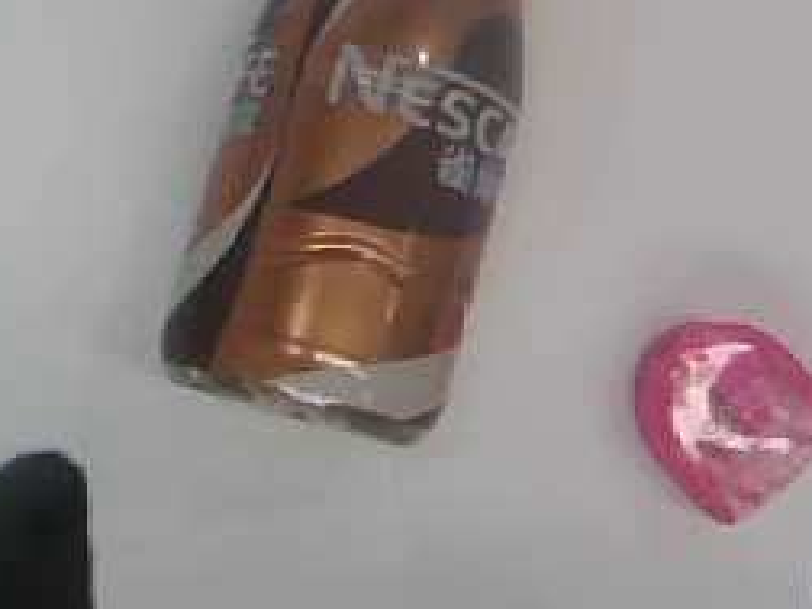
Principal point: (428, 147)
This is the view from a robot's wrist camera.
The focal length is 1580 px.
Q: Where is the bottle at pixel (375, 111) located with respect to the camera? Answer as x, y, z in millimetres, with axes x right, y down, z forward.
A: (-10, -7, 295)
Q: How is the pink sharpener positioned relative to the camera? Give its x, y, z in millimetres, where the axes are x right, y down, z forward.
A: (65, 57, 343)
